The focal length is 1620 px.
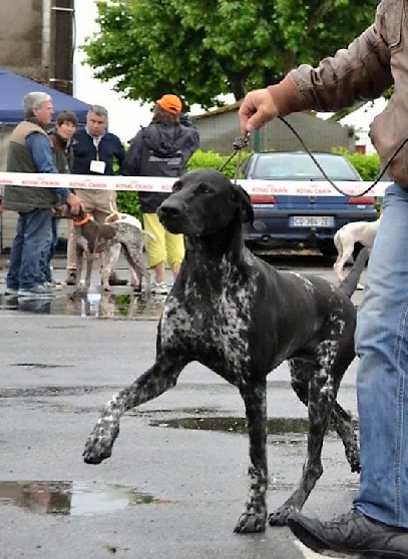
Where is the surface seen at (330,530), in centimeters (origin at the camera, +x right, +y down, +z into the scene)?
(38, 76, 490)

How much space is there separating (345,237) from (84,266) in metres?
3.20

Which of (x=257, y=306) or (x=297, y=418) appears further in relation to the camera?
(x=297, y=418)

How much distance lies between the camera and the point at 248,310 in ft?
19.1

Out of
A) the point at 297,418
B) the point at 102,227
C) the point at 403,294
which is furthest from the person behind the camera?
the point at 102,227

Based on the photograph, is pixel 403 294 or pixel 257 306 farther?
pixel 257 306

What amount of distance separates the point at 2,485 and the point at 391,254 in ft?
7.43

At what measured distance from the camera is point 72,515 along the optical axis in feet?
19.4

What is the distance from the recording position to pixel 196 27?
51.2m

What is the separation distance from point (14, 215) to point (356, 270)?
798 inches

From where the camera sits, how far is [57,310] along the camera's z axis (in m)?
15.1

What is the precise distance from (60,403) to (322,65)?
3.90 metres

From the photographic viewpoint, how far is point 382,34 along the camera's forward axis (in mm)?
5183

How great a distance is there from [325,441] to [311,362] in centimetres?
143

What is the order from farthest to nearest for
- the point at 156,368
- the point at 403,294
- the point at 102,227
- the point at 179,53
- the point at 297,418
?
1. the point at 179,53
2. the point at 102,227
3. the point at 297,418
4. the point at 156,368
5. the point at 403,294

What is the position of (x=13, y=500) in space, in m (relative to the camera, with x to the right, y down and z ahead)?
(-0.73, 0.85, 6.19)

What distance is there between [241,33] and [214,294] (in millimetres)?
44240

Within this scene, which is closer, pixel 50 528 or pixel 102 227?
pixel 50 528

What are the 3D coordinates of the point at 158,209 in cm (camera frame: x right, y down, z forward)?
(-16, -25, 586)

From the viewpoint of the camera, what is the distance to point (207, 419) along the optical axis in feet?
27.4

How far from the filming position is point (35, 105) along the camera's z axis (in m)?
16.2

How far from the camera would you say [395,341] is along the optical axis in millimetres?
4911

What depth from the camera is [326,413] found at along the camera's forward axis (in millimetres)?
6292
